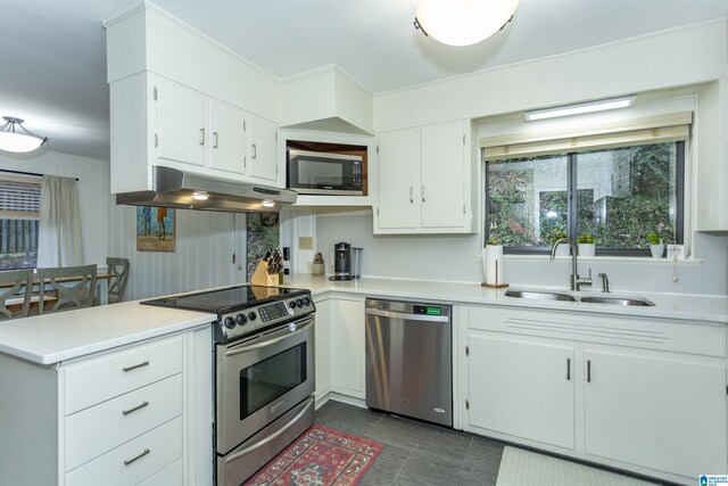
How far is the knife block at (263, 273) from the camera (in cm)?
272.5
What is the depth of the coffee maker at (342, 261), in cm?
305.7
